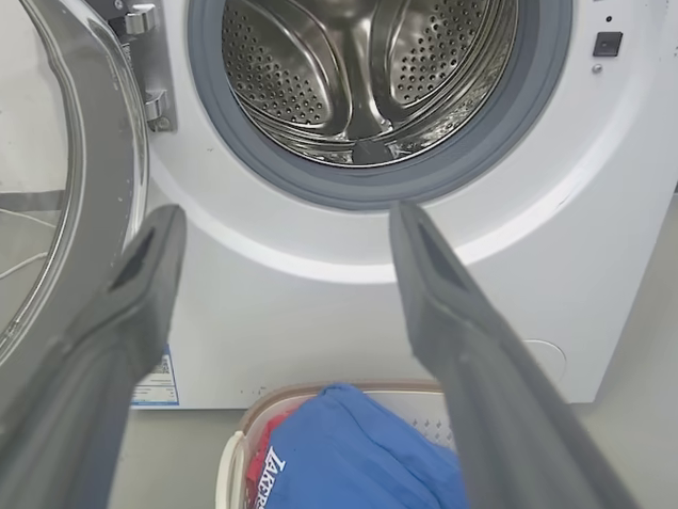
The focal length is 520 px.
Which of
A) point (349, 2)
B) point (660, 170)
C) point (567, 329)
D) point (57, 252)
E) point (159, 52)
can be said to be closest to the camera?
point (57, 252)

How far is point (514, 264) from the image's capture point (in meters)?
0.582

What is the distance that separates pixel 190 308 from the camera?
0.592 meters

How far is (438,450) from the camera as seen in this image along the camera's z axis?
0.536 meters

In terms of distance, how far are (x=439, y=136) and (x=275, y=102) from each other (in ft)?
1.283

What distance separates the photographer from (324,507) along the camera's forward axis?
1.636 ft

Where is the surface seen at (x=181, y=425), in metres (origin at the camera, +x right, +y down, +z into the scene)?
(-0.211, 0.226, 0.713)

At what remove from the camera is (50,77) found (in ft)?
1.006

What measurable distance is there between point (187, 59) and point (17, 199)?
0.671ft

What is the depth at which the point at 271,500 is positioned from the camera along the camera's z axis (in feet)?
1.641

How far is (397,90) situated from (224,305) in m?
0.471

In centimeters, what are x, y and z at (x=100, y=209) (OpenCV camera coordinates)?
(-17.5, -3.2, 37.1)

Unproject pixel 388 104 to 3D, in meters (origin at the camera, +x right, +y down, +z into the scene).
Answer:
(0.082, -0.251, 0.858)

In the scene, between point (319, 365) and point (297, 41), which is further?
point (297, 41)

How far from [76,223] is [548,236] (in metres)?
0.452

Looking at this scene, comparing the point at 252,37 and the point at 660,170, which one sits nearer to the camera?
the point at 660,170

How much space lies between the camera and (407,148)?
0.564 meters

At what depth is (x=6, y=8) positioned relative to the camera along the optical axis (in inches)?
10.44

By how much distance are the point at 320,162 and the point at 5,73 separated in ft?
1.066

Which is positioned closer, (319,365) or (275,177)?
(275,177)

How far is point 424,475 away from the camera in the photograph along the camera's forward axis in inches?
20.80

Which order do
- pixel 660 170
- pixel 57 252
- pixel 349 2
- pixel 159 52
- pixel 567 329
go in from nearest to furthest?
pixel 57 252
pixel 159 52
pixel 660 170
pixel 567 329
pixel 349 2

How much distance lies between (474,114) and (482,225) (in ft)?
0.386
